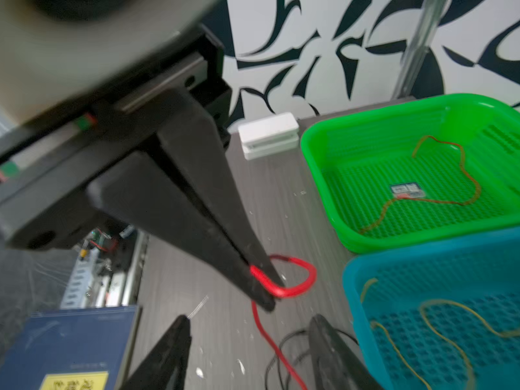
Question: To slip past the blue basket located at [508, 272] without contact, should the gripper travel along the right or left part of the frame?
Answer: left

Question: Pushing the blue book from its right side in the image, would it travel toward the edge or the middle of the photo?
Answer: the edge

